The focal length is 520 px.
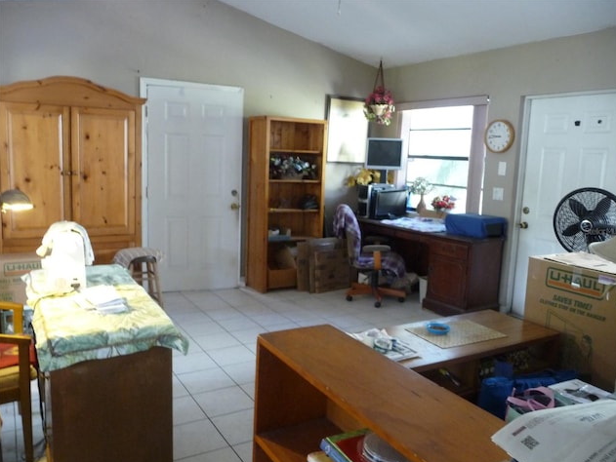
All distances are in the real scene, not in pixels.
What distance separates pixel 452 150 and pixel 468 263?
1454 mm

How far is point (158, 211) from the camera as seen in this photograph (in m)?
5.07

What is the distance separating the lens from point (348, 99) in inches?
233

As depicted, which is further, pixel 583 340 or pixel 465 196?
pixel 465 196

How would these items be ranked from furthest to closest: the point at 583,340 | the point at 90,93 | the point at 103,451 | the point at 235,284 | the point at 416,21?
the point at 235,284, the point at 416,21, the point at 90,93, the point at 583,340, the point at 103,451

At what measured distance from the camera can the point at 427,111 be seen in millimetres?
5770

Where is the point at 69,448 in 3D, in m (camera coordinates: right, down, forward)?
(-0.94, 0.86, 2.07)

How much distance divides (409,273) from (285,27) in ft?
9.50

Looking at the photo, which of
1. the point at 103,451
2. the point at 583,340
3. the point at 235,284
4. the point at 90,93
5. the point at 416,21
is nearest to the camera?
the point at 103,451

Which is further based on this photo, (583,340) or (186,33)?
(186,33)

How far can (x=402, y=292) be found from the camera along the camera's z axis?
17.1 ft

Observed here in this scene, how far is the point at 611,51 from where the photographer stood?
3968 mm

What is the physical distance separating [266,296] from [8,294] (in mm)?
2396

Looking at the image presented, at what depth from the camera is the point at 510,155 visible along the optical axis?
15.6 feet

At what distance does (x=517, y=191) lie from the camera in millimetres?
4756

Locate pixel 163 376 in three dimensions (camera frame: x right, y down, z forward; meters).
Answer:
(-0.61, 0.62, 2.22)

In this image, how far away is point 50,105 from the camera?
3759mm

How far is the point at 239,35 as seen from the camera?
5205 millimetres

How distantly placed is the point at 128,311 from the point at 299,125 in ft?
12.5

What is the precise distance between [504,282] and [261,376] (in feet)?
12.5

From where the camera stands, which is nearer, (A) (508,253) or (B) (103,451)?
(B) (103,451)

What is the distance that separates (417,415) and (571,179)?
3770 millimetres

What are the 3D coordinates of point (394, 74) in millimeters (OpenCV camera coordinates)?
(998, -1799, 5993)
